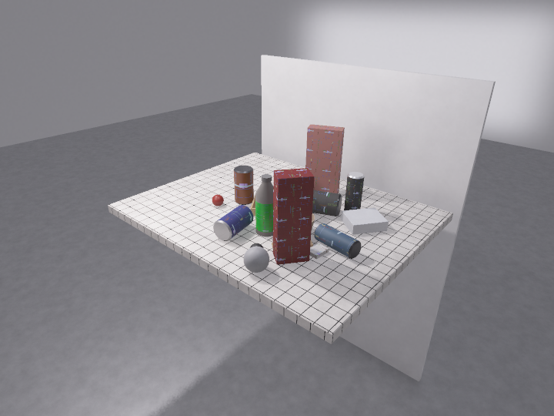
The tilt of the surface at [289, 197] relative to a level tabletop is 90 degrees.
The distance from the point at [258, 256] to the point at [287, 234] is 9.3 cm.
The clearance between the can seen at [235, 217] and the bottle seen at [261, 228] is 1.5 cm.
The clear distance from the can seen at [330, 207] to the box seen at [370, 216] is 1.1 cm.
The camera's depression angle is 27 degrees.
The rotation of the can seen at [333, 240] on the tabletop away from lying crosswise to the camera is 49 degrees.
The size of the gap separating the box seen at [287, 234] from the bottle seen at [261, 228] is 8.9 cm.
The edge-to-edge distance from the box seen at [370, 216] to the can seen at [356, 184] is 2.0 cm.
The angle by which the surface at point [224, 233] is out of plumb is 0 degrees.
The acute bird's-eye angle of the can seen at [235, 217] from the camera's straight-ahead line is 29 degrees.
